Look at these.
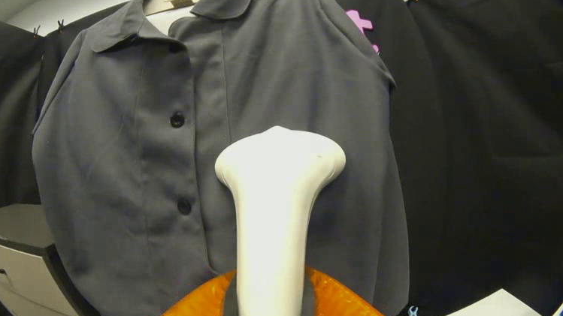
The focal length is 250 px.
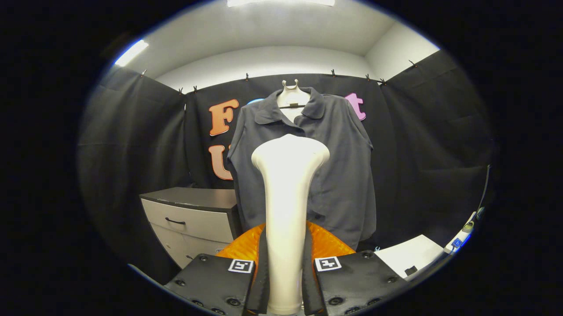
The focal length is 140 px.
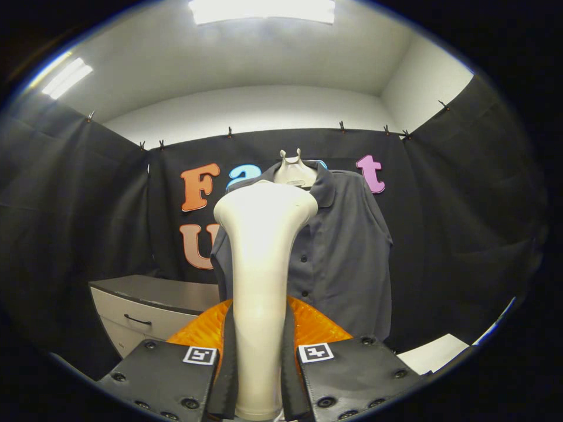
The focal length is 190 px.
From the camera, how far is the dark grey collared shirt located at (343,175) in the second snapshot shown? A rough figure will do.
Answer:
Approximately 39cm.
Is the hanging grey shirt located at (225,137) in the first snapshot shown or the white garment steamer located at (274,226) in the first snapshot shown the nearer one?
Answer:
The white garment steamer.
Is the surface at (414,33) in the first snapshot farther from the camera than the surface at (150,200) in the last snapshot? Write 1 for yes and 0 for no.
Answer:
0
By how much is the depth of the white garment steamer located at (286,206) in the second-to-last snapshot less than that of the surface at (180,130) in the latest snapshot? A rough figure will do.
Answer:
162cm.
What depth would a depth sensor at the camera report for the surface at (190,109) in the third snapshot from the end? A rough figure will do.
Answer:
Approximately 22cm.
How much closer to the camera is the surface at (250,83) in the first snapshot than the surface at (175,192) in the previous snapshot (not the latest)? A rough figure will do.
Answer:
31cm.
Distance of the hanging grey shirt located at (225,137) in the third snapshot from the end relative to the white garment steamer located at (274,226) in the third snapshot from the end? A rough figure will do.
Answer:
Approximately 13cm.
